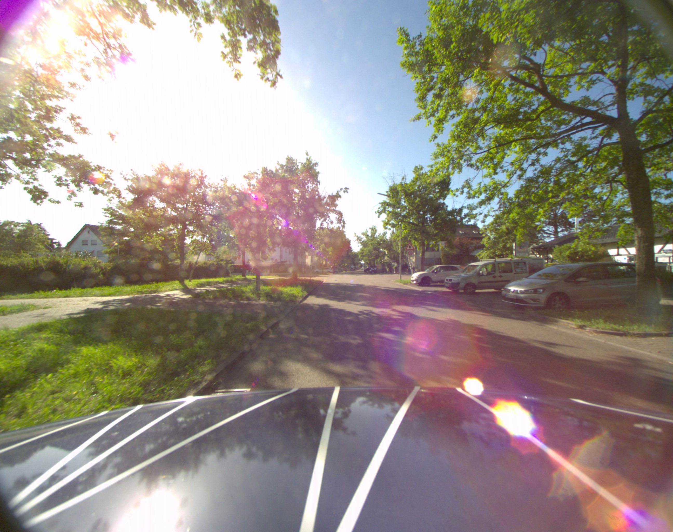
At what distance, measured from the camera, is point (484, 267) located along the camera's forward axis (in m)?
12.5

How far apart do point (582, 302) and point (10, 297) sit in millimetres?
25567

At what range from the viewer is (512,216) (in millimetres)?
10440

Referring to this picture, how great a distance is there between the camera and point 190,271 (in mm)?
28124

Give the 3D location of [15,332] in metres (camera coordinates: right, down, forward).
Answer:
(-7.68, 1.51, 5.63)

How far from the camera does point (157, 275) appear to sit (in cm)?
2382

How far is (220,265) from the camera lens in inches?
1366

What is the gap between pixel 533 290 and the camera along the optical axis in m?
7.73

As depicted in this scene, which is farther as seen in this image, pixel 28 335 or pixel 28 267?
pixel 28 267

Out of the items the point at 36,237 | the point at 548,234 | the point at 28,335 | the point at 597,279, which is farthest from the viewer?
the point at 36,237

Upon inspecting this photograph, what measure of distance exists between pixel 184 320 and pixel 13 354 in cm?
295

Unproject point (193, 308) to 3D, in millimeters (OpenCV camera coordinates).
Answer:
(-5419, 1497, 8868)

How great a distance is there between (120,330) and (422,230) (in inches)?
797

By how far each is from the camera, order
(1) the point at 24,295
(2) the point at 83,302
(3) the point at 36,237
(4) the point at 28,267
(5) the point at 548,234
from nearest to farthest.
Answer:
1. (2) the point at 83,302
2. (1) the point at 24,295
3. (4) the point at 28,267
4. (5) the point at 548,234
5. (3) the point at 36,237

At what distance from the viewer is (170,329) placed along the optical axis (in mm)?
5656

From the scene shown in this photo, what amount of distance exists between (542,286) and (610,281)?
5.89ft

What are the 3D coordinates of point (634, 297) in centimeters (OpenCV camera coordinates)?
(913, 89, 728)

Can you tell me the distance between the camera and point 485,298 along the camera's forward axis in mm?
11708

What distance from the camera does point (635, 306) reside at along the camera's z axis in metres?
6.12

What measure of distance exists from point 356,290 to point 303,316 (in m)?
8.60

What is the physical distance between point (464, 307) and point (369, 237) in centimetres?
4606

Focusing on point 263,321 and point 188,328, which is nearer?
point 188,328

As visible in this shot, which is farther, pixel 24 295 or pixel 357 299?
pixel 24 295
